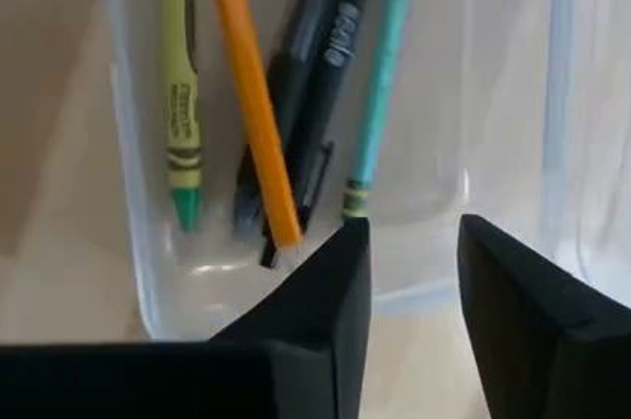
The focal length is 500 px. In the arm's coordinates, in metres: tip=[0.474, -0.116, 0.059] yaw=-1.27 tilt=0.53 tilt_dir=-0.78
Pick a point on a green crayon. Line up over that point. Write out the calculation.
Green crayon: pixel (177, 76)
Going straight down, the gripper lands at: (319, 190)
Gap right in the picture: about -0.042 m
Gap up in the picture: about 0.035 m
Picture right, in the arm's axes = (cos(yaw), sin(yaw)) = (cos(-1.27), sin(-1.27)) = (0.296, -0.955)
Picture up, in the arm's axes = (-sin(yaw), cos(yaw)) = (0.955, 0.296)
Move = gap right * picture right + gap up * picture up = -0.042 * (0.296, -0.955) + 0.035 * (0.955, 0.296) = (0.021, 0.050) m
Goal = tip + move = (0.474, -0.116) + (0.021, 0.050) = (0.495, -0.066) m
Distance to move = sqrt(0.021^2 + 0.050^2) = 0.054 m
Lined up to begin with (within 0.02 m)? 0.054 >= 0.02, so no
